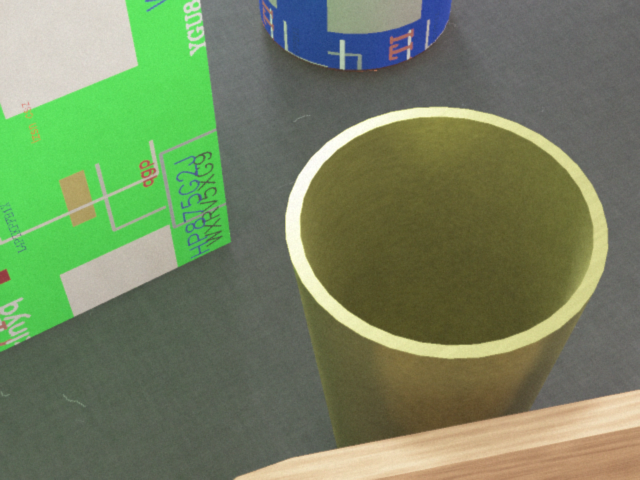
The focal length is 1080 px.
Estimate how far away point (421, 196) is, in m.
0.276
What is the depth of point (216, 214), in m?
0.342
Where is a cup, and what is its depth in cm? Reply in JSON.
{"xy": [440, 268], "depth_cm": 29.4}
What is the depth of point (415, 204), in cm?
27.8
